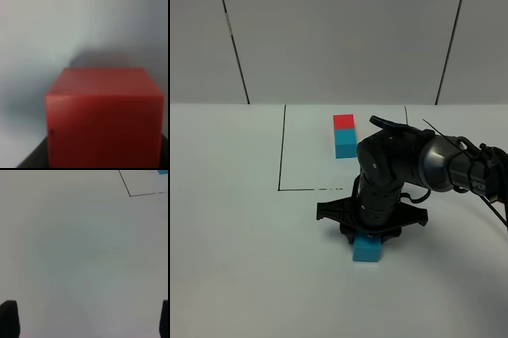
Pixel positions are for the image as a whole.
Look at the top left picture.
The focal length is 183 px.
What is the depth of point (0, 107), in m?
0.124
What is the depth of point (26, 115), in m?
0.123
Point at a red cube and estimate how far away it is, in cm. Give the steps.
Pixel: (103, 113)
Endpoints: (46, 118), (162, 118)
Span in pixels = 162 - 46 = 116 px
Actual span ≈ 4.6 cm
Distance = focal length × actual span / span in pixels = 183 × 4.6 / 116 = 7.3 cm
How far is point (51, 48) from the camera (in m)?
0.107
